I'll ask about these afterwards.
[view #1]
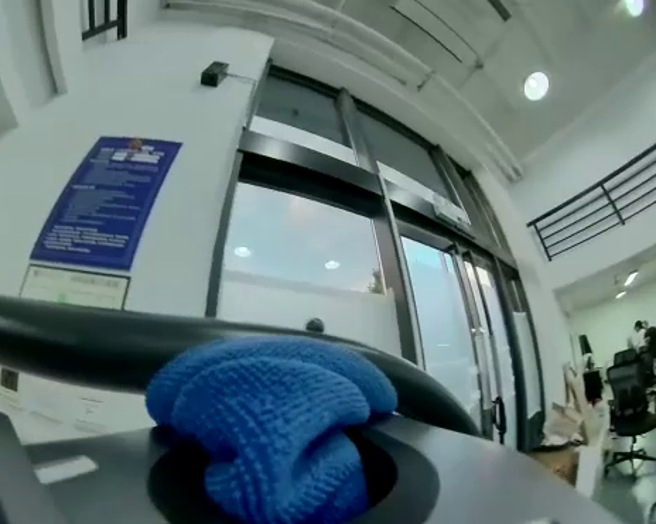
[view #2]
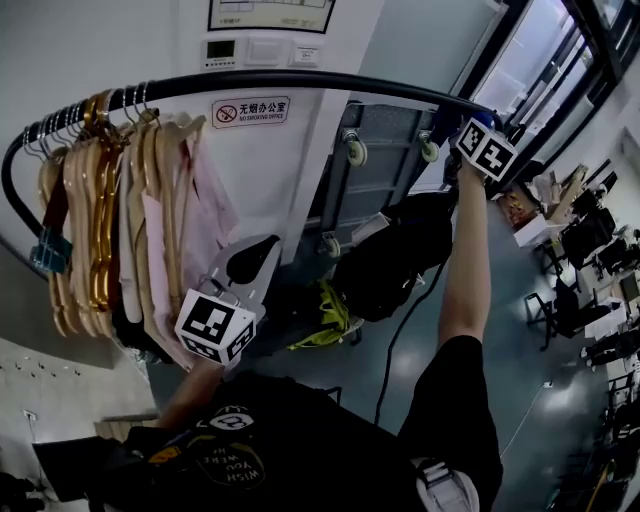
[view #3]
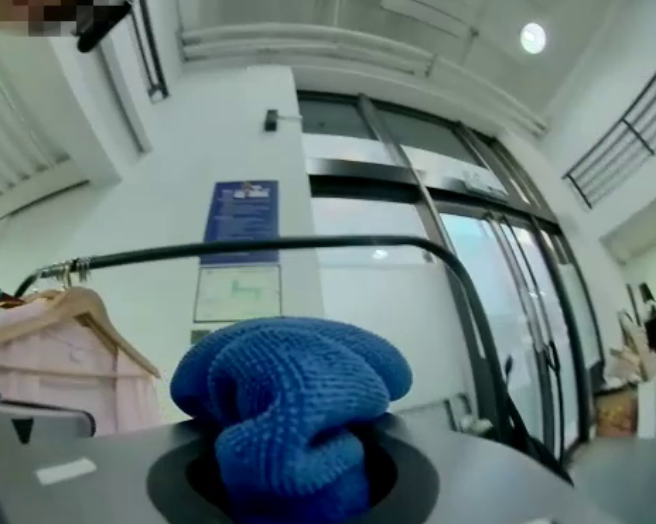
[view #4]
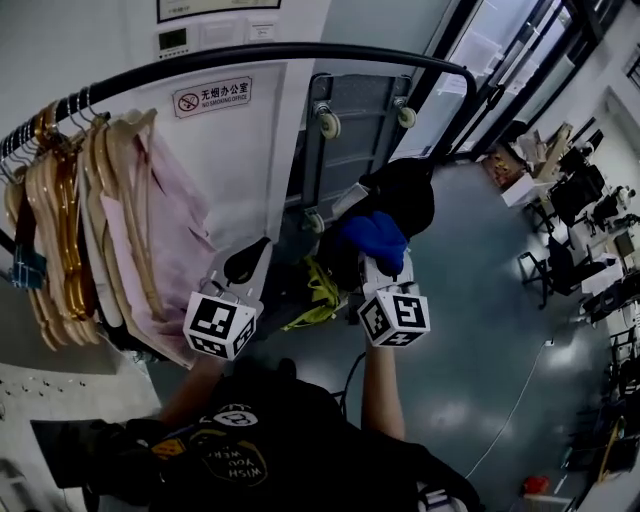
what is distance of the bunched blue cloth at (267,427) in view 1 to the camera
4.6 centimetres
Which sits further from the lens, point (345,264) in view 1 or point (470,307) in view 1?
point (470,307) in view 1
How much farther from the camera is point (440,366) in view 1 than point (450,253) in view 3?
68.2 centimetres
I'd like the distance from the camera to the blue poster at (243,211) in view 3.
85.0 centimetres
